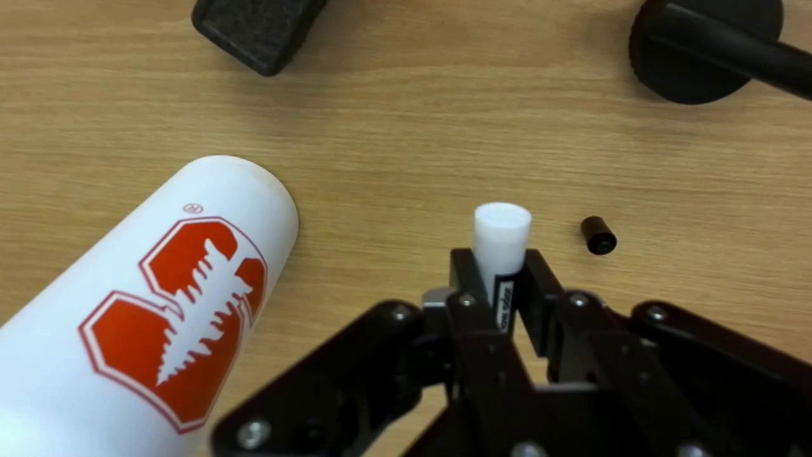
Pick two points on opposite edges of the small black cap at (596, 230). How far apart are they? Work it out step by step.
Real size ≈ 2.7 cm
Opposite edges: (591, 216), (606, 254)
Size in pixels = √((606 - 591)² + (254 - 216)²) = 41 px
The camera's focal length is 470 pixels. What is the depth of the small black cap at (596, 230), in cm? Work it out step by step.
Depth = focal length × real size / size in pixels = 470 × 2.7 / 41 = 31.0 cm
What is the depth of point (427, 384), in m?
0.124
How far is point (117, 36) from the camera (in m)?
0.265
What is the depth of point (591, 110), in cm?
27.6
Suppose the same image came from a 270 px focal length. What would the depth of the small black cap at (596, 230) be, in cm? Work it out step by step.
Depth = focal length × real size / size in pixels = 270 × 2.7 / 41 = 17.8 cm
